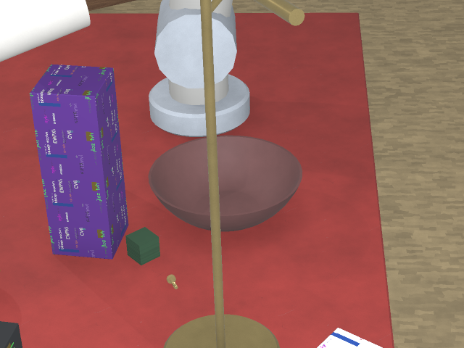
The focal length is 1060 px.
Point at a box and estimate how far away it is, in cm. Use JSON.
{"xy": [80, 159], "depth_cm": 112.3}
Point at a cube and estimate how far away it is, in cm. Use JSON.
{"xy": [143, 246], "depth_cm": 116.5}
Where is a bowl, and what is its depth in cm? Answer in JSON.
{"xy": [240, 180], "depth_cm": 130.3}
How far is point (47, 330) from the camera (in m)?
1.08
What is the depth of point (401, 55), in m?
3.15
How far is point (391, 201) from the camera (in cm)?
247.5
